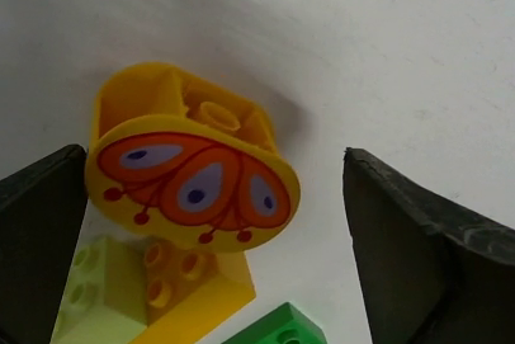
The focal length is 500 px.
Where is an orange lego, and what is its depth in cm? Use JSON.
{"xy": [185, 168], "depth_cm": 13.2}
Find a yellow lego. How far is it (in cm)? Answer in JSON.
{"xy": [102, 314], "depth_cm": 15.7}
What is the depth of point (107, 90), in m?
0.15
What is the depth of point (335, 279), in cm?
21.8
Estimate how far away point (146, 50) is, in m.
0.15
